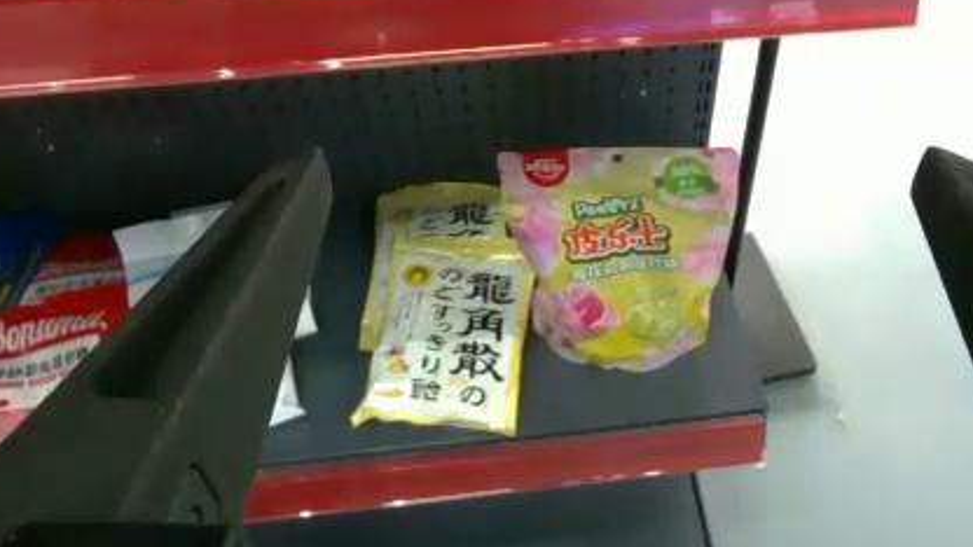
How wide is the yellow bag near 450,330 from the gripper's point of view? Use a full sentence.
The width of the yellow bag near 450,330 is 12 centimeters.

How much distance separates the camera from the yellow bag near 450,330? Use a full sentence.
In this image, the depth of the yellow bag near 450,330 is roughly 67 centimeters.

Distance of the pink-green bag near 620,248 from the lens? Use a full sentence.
In this image, the depth of the pink-green bag near 620,248 is roughly 60 centimeters.

